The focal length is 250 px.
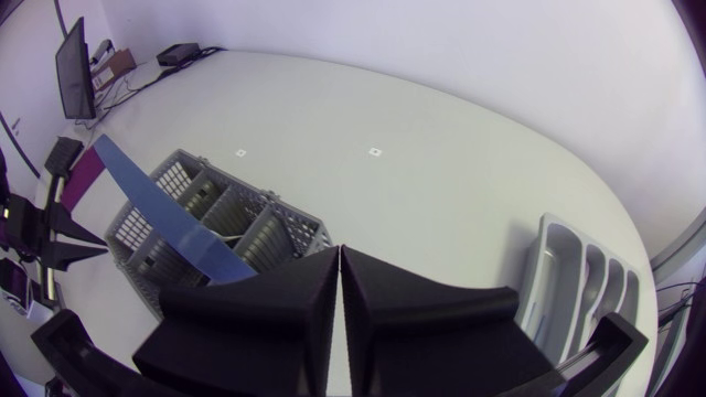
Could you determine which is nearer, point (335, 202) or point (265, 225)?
point (265, 225)

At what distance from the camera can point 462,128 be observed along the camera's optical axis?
1.446 ft

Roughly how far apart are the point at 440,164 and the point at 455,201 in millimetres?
72

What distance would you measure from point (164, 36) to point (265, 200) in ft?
4.636

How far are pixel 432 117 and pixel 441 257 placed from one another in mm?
289

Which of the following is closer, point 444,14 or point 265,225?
point 265,225

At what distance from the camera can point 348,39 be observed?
0.563m

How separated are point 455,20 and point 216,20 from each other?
32.20 inches

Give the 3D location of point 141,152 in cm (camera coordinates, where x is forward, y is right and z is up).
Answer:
(45.1, -47.8, 7.9)

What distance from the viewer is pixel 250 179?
382mm

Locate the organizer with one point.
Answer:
[585, 281]

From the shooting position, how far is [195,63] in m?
0.756

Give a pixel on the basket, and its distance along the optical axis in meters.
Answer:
[210,221], 0.227 meters

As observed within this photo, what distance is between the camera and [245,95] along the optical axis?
54.7 centimetres

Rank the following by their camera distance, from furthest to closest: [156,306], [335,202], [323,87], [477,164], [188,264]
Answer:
[323,87]
[477,164]
[335,202]
[188,264]
[156,306]

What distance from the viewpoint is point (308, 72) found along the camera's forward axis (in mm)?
595

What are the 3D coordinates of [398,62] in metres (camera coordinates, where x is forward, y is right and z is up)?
(0.544, 0.135, 0.300)

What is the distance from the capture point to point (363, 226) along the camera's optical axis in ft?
1.066

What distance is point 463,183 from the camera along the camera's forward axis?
0.361 metres
